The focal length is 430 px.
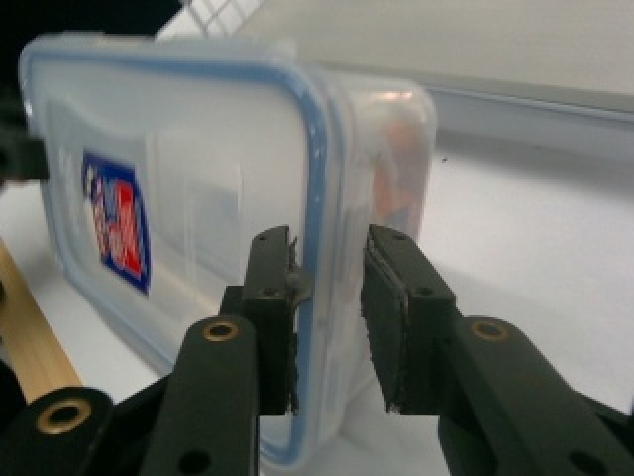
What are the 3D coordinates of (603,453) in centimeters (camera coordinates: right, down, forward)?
(3.1, 2.3, 4.9)

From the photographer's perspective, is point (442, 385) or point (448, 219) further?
point (448, 219)

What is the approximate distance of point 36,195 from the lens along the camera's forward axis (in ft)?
1.350

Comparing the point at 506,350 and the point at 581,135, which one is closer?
the point at 506,350

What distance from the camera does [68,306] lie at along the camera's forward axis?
29.1 centimetres

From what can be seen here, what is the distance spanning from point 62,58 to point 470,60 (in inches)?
8.06

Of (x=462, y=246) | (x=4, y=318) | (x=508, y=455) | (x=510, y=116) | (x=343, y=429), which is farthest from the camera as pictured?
(x=4, y=318)

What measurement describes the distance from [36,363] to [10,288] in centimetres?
10.2

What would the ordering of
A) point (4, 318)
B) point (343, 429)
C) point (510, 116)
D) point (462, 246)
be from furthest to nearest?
point (4, 318)
point (510, 116)
point (462, 246)
point (343, 429)

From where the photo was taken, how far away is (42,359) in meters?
0.275

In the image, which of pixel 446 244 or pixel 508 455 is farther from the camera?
pixel 446 244

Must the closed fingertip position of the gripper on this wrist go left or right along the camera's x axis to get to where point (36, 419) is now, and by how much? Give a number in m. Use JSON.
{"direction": "left", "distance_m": 0.037}

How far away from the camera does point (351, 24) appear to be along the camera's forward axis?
1.014 ft

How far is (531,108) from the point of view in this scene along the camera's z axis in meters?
0.222

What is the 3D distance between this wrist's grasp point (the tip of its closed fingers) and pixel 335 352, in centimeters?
3.1

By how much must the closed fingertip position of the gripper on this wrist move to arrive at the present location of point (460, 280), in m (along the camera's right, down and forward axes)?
(0.060, 0.012, 0.076)

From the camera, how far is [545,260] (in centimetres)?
17.9

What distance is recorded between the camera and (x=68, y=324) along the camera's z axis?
0.923 ft

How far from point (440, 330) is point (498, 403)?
22 millimetres

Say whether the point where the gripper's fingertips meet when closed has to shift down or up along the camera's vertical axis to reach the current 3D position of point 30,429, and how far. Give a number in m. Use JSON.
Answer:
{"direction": "down", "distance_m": 0.017}

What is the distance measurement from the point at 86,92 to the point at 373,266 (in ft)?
0.524

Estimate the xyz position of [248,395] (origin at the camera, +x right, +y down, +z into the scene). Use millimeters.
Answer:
(-9, 20, 55)

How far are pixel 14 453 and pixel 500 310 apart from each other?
168 mm

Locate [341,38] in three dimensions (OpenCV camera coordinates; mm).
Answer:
(17, -140, 304)

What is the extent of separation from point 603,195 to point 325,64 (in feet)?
0.612

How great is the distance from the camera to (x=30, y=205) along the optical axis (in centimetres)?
40.3

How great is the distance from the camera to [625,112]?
0.634 ft
